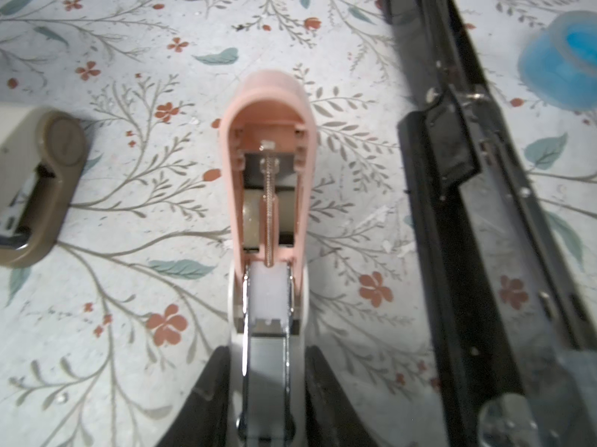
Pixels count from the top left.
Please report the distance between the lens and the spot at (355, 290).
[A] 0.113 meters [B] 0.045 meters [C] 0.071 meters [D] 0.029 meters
[A] 0.113 meters
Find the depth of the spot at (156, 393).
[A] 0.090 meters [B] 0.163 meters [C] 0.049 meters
[A] 0.090 meters
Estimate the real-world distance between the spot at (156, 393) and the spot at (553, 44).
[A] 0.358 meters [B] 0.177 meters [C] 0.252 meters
[C] 0.252 meters
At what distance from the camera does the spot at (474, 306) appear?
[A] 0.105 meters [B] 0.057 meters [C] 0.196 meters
[A] 0.105 meters
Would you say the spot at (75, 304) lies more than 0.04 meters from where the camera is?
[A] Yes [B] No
[A] Yes
